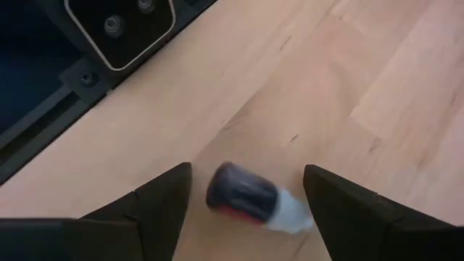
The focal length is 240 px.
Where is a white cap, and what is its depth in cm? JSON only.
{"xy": [290, 214], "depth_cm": 10.0}
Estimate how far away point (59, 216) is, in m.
0.100
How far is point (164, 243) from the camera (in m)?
0.076
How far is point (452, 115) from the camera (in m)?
0.125
